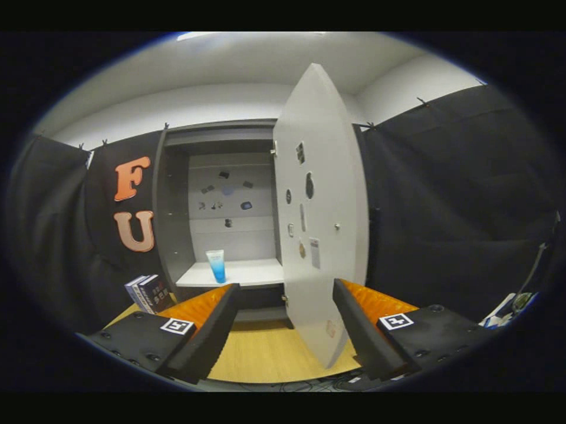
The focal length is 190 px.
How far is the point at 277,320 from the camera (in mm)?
634

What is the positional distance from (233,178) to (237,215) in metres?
0.18

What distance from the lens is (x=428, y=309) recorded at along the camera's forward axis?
6.9 centimetres

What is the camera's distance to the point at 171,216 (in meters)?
0.58

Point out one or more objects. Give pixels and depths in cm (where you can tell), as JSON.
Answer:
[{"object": "light wooden tabletop", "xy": [263, 353]}, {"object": "small tube", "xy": [217, 267], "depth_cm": 52.7}, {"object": "small knob", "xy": [337, 226]}, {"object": "cabinet", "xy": [219, 206], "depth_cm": 80.5}]

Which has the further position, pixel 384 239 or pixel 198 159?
pixel 384 239

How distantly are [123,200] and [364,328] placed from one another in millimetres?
1356

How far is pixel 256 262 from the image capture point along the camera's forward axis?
2.605ft

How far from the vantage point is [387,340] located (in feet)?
0.19

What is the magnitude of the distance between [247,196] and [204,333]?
78.2cm

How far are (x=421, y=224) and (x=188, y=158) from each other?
4.222 feet

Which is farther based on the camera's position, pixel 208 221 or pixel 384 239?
pixel 384 239

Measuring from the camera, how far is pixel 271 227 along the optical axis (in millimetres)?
847

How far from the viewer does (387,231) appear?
1.15 m

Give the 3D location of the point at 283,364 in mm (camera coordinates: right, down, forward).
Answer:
(-1, 533, 409)

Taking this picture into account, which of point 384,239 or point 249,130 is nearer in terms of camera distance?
point 249,130

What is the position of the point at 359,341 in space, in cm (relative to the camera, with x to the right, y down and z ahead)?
(4.2, 8.0, 7.5)

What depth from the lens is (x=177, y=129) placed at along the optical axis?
0.52m
